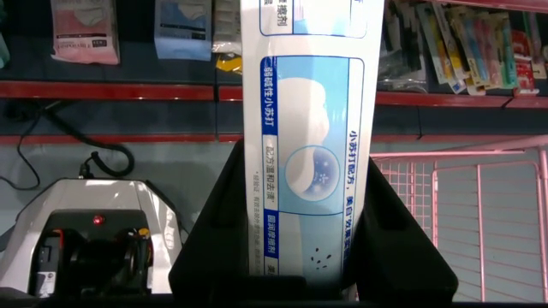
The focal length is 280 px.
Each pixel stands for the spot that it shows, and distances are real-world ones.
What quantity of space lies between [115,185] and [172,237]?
237 millimetres

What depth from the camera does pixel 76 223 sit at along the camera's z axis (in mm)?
842

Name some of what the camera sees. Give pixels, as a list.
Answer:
- pink wire cart (479, 214)

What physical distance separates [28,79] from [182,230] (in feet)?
1.84

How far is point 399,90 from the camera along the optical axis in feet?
2.44

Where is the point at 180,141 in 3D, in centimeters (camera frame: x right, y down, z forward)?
(-34.3, -5.3, 107.8)

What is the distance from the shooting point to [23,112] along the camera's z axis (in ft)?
3.09

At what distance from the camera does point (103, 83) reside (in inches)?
24.10

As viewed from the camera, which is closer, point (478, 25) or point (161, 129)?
point (478, 25)

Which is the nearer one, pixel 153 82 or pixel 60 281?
pixel 153 82

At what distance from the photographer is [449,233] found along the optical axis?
1286 millimetres

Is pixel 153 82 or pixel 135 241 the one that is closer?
pixel 153 82

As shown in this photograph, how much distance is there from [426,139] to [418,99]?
56.0cm

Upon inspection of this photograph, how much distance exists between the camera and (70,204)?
84.1 centimetres

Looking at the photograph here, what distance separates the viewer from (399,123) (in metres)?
1.20

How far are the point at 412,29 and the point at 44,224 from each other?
1161 millimetres

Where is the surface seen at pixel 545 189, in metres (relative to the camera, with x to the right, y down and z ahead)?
(0.479, 0.058, 0.486)

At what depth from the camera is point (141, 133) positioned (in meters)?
1.04
